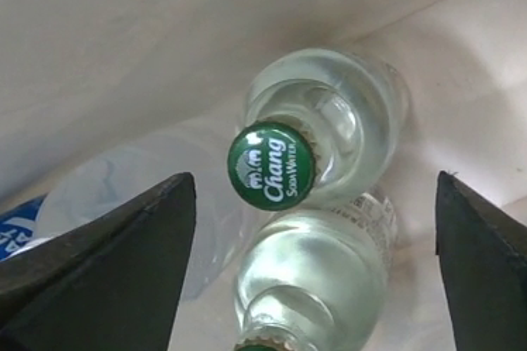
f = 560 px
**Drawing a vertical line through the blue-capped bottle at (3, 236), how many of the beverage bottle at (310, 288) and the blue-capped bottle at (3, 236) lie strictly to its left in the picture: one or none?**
None.

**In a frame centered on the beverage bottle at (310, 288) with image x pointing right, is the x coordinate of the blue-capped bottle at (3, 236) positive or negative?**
Negative.

